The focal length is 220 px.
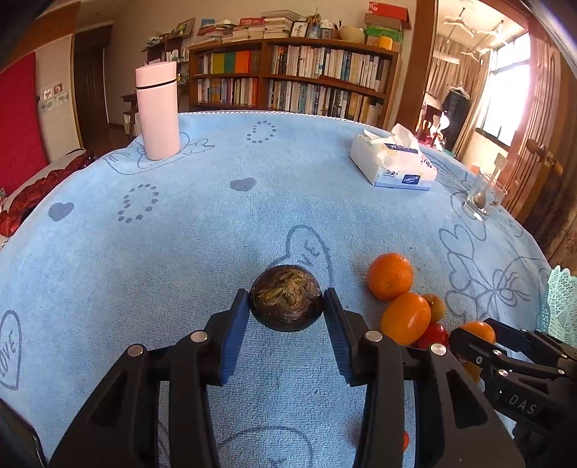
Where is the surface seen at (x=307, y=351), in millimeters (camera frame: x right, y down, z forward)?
(14, 76, 133)

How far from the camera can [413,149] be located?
0.964ft

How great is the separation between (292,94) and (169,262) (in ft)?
4.57

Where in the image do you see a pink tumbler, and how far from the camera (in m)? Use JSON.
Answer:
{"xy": [158, 114], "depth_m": 0.249}

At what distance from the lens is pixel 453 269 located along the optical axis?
0.638ft

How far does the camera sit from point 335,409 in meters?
0.10

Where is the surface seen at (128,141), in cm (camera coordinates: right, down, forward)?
(-209.5, -127.9, 220.8)

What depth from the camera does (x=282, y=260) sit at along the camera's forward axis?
0.18 meters

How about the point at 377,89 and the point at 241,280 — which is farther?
the point at 377,89

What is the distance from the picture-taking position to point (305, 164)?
304 mm

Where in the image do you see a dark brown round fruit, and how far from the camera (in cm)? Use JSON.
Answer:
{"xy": [286, 297], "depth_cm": 10.8}

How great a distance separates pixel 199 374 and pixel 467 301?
24.3cm

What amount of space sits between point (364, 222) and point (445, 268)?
0.356 ft

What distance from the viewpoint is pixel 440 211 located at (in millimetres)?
266

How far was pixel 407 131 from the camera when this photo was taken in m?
0.31

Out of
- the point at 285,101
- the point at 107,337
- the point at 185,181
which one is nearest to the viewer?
the point at 107,337

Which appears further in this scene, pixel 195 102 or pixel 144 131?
pixel 195 102

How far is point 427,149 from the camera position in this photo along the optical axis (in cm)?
40.2

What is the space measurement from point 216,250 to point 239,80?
1.64m
